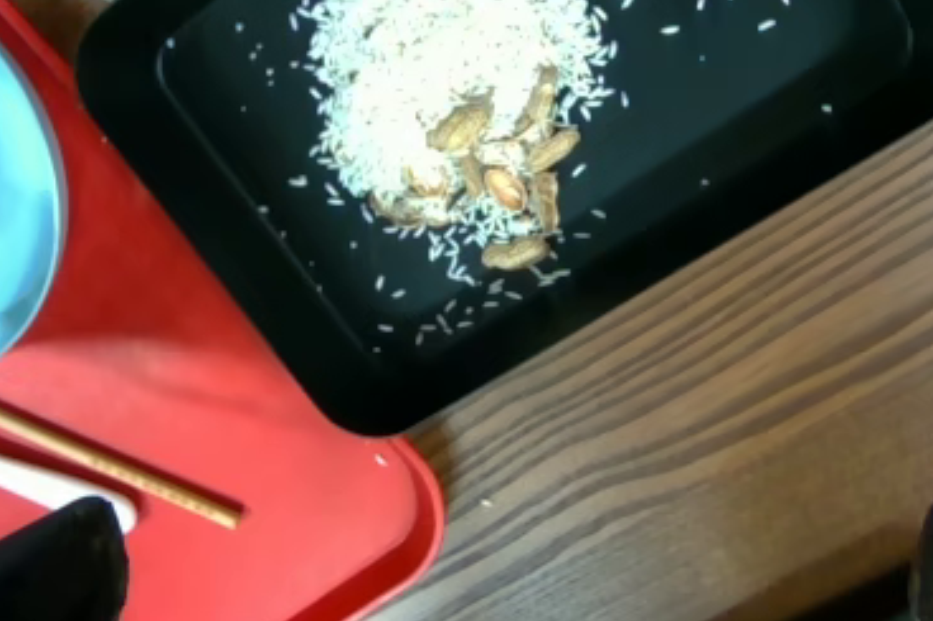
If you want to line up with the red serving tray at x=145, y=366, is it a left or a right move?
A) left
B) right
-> A)
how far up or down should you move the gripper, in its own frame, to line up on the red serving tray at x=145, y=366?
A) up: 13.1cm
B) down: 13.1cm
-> B)
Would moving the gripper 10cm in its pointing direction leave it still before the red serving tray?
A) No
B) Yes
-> B)
